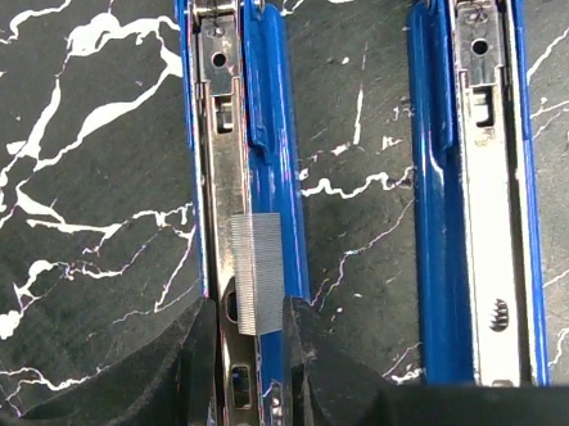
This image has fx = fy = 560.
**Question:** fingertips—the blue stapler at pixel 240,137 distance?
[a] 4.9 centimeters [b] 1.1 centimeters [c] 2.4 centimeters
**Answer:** [a] 4.9 centimeters

